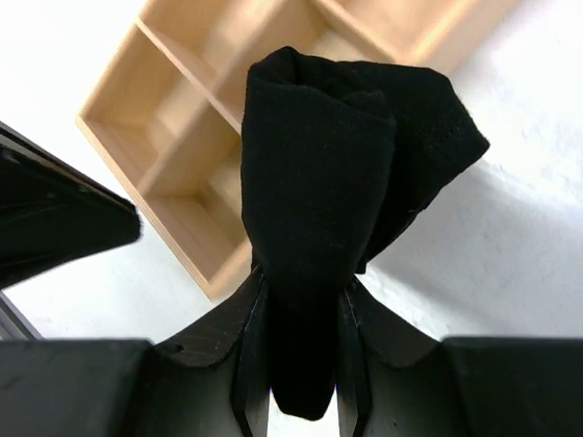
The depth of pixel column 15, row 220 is 14.0 cm.
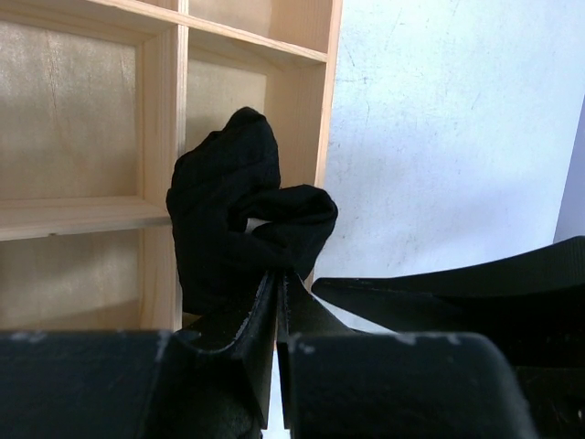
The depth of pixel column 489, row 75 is 38.7 cm.
